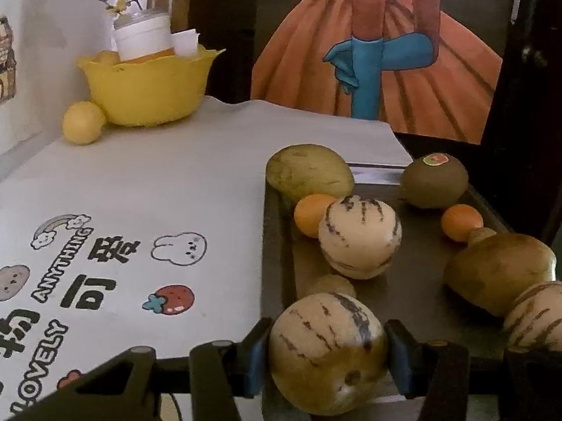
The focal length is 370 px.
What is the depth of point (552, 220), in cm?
78.8
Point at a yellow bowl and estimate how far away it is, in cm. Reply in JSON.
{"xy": [149, 90], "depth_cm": 39.9}
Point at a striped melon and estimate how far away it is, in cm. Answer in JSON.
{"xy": [327, 354], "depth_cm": 12.4}
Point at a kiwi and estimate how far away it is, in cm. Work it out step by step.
Position in the image: (434, 182)
Edges: (433, 209), (435, 153)
Size in the image = √((435 − 433)² + (209 − 153)²) = 56 px
True size ≈ 5.0 cm
Distance = focal length × true size ÷ size in the image = 370 × 5.0 ÷ 56 = 33.0 cm
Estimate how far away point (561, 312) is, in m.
0.142
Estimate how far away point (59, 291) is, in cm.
18.7
